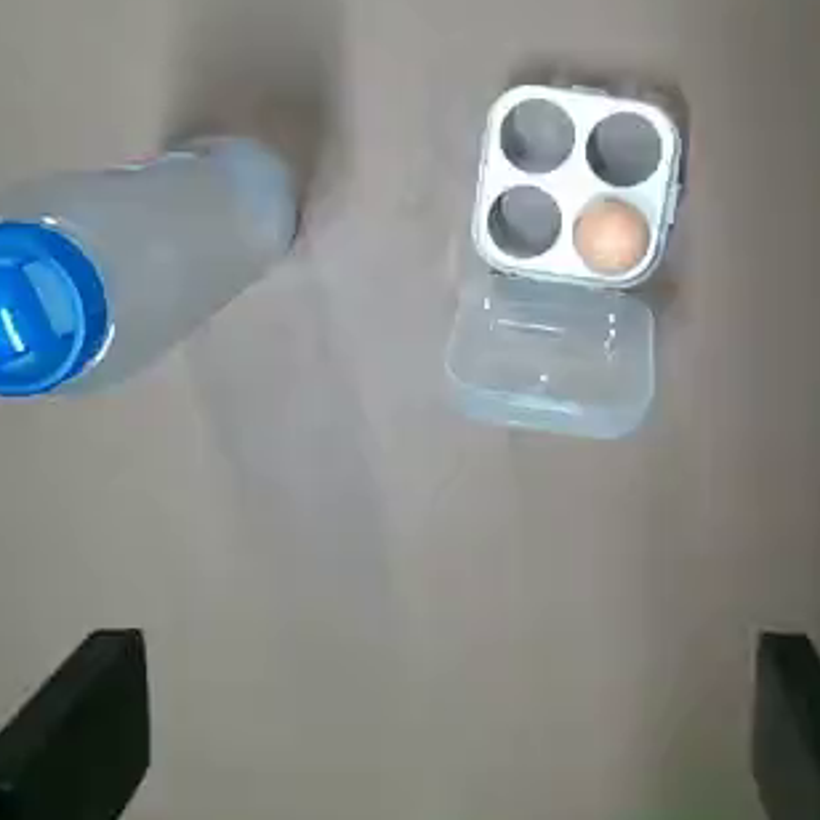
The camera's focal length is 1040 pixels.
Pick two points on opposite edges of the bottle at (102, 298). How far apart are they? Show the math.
True size ~ 8.5 cm
Opposite edges: (74, 175), (121, 380)
Size in pixels = sqrt((121 - 74)**2 + (380 - 175)**2) = 210 px
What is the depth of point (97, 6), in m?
0.578
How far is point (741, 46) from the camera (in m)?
0.566
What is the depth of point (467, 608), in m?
0.657
